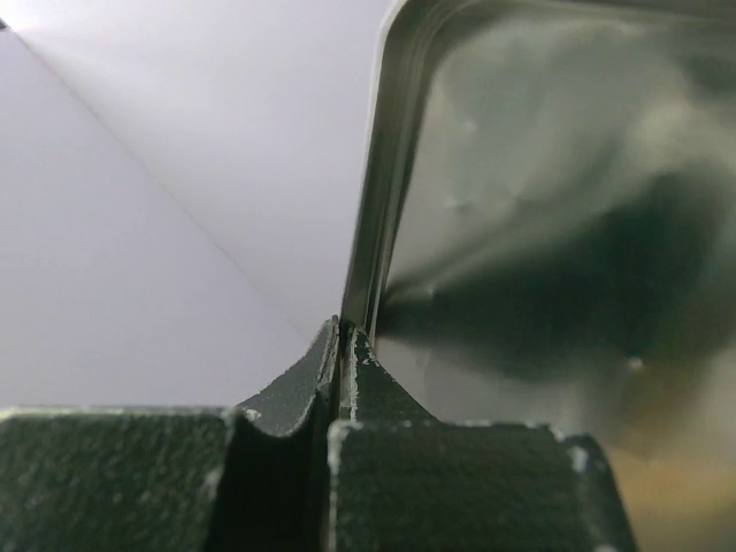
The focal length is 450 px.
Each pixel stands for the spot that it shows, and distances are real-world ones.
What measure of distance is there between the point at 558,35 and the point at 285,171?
0.56 meters

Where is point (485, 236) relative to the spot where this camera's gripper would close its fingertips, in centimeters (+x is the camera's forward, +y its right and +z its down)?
(2.5, 5.2, -3.4)

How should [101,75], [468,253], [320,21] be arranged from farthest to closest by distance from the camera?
[101,75] > [320,21] > [468,253]

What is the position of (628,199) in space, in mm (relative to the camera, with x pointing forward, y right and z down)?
(161, 95, -29)

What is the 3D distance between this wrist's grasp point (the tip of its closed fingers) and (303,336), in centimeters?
71.7

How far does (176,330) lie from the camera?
0.64 metres

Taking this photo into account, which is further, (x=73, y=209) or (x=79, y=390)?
(x=73, y=209)

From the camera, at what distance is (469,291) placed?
0.18m

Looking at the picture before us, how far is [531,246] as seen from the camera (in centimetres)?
17.2

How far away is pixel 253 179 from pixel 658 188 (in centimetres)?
61.0

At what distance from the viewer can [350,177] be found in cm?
65.2

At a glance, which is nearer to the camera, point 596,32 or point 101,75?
point 596,32

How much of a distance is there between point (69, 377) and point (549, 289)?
0.53m

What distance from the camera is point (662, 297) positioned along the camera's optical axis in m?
0.17

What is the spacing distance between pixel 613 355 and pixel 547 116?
0.10 metres

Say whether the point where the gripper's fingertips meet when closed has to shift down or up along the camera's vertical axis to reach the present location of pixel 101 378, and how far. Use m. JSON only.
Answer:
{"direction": "down", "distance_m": 0.101}

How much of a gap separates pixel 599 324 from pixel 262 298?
0.69 metres

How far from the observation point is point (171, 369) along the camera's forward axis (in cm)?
60.8

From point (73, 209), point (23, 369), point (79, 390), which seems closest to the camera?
point (23, 369)

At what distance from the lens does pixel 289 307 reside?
0.82m

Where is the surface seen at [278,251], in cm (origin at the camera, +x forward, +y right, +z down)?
(75.4, -14.6, -4.6)

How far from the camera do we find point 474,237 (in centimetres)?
17.4

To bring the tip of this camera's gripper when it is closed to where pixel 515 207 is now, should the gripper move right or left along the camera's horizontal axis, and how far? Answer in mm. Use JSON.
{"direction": "right", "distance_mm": 62}

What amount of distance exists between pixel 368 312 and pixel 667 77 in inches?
4.88

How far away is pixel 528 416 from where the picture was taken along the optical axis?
0.20 m

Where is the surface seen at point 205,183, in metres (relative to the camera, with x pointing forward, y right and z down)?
(0.712, -0.256, -0.151)
